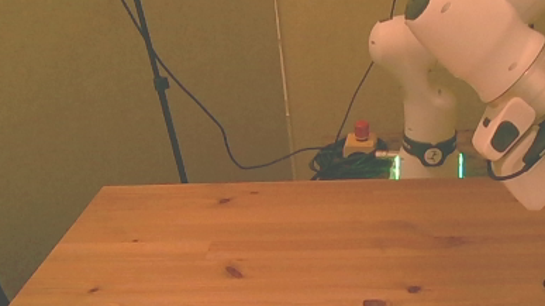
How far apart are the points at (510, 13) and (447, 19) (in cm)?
6.3
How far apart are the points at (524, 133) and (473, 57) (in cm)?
9.8
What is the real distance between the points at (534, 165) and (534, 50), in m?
0.12
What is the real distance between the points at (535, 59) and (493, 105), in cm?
6.1
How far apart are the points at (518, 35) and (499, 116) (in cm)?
8.0
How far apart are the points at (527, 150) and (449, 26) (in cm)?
15.6
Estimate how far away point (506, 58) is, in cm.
54.5
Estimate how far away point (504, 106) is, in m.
0.57
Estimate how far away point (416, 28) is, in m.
0.56
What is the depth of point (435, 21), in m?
0.54
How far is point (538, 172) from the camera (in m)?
0.60
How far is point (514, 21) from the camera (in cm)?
54.3
